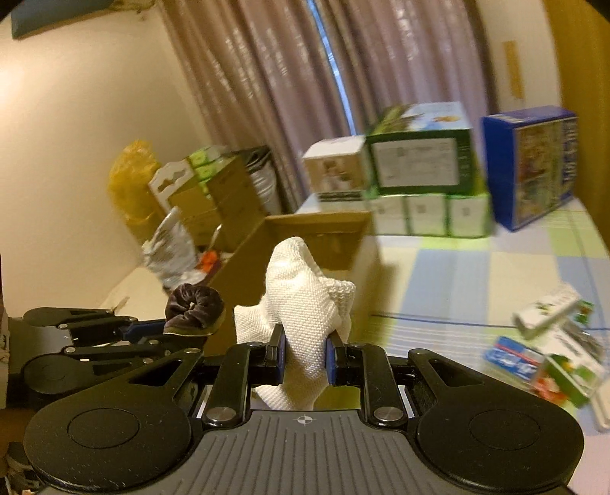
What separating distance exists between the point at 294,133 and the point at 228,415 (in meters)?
1.76

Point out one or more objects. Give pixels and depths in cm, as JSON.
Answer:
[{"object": "white cloth", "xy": [305, 308], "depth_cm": 12.9}]

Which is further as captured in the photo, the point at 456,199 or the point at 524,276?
the point at 456,199

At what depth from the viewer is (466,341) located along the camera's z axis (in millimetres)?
356

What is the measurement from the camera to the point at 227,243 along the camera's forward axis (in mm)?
1333

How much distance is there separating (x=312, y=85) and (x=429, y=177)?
1.23m

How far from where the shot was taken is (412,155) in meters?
0.47

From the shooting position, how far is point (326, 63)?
1242mm

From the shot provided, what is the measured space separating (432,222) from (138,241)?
1686 millimetres

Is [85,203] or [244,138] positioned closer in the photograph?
[85,203]

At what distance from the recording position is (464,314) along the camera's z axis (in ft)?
1.28

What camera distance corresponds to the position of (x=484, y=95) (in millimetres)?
1024

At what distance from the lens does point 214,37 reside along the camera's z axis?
132.7 cm

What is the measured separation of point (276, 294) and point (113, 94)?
75.82 inches

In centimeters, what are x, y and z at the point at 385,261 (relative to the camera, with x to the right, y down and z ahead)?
(16.1, -0.5, 54.7)

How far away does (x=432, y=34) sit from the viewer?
37.52 inches

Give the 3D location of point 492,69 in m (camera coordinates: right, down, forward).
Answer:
(0.910, -0.937, 0.907)

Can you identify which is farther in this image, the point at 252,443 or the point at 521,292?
the point at 521,292
